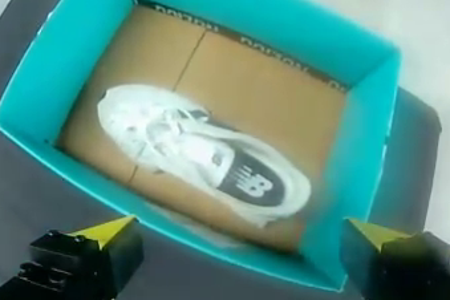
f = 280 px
The teal shoebox at pixel 296,27 is the target; the vertical direction the white sneaker at pixel 161,129 needs to travel in the image is up.
Left/right direction to push the white sneaker at pixel 161,129 to the teal shoebox at pixel 296,27: right.
